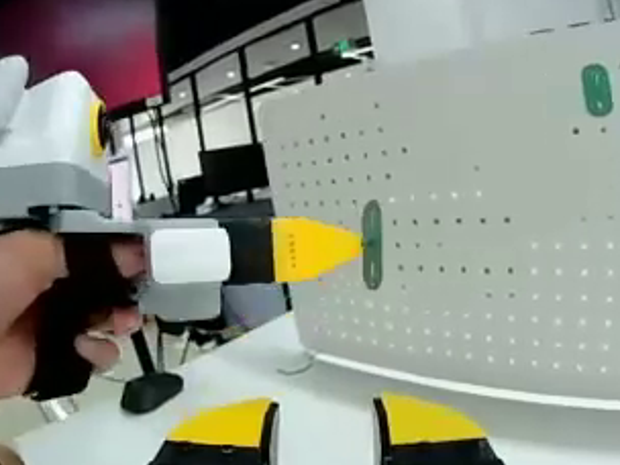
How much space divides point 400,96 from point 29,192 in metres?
0.369

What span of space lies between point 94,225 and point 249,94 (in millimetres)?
4890

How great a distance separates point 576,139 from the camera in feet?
1.035

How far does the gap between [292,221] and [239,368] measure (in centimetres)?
50.3

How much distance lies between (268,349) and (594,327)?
48.6 centimetres

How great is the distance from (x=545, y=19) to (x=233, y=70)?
363.7 centimetres

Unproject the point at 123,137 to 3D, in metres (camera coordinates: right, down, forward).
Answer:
(-2.673, -1.310, 5.642)

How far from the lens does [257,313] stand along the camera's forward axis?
2.551m

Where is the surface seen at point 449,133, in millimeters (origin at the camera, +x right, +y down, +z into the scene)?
(136, -95, 398)

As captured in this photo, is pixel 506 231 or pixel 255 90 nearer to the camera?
pixel 506 231

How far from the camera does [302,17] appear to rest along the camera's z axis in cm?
397.2

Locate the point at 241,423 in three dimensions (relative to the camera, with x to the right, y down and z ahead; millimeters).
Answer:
(-15, 43, 90)

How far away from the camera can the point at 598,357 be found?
34.2cm

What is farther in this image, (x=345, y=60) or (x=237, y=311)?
(x=345, y=60)

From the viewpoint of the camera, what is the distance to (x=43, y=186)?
0.466 feet

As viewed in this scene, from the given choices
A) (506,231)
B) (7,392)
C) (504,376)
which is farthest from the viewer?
(504,376)

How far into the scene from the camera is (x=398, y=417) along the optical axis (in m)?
0.097

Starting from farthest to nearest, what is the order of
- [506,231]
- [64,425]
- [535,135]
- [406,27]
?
[406,27] → [64,425] → [506,231] → [535,135]

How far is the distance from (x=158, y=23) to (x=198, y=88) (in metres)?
5.042

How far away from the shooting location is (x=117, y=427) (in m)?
0.482

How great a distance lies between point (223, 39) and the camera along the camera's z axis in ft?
15.482

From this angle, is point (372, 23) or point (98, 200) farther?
point (372, 23)

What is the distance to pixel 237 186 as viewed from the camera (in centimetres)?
300.7
